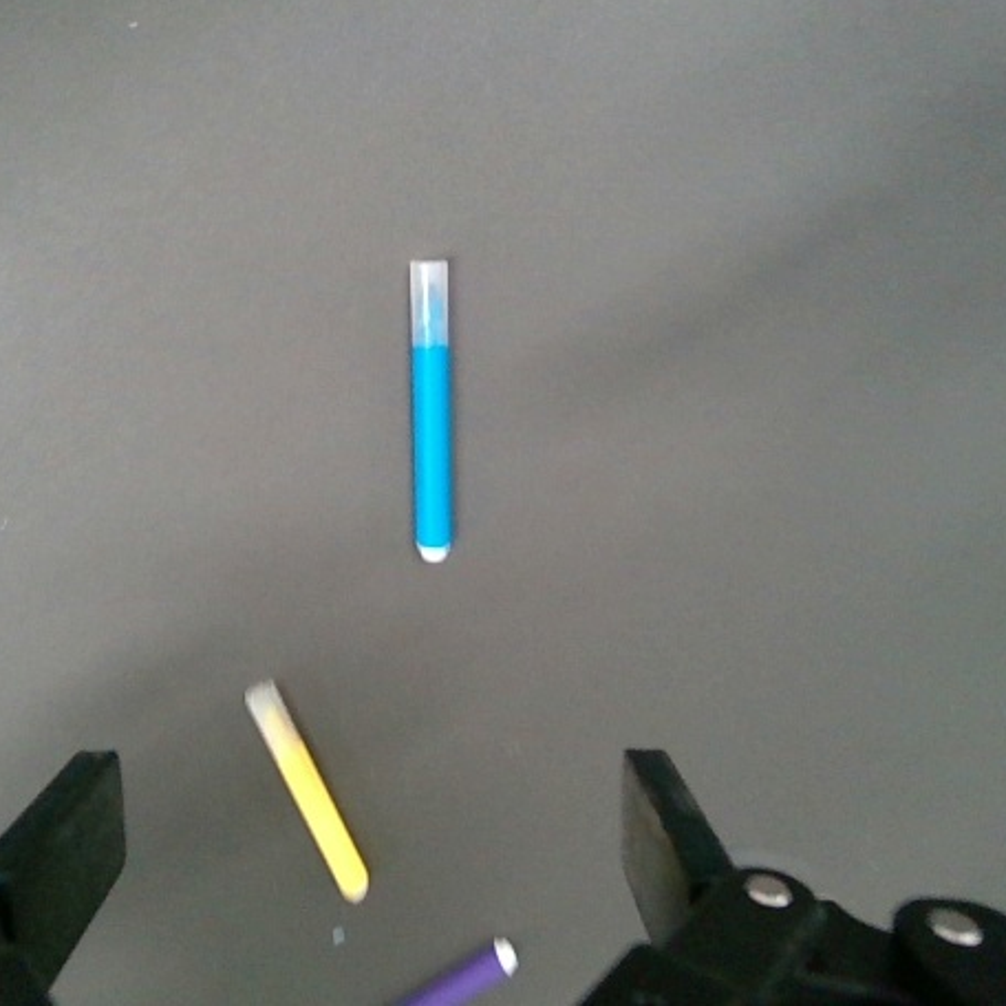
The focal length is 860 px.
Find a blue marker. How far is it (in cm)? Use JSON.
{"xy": [429, 272], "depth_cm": 35.7}
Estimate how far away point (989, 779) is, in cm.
46.8
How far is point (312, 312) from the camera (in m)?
0.362
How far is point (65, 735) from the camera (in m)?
0.421
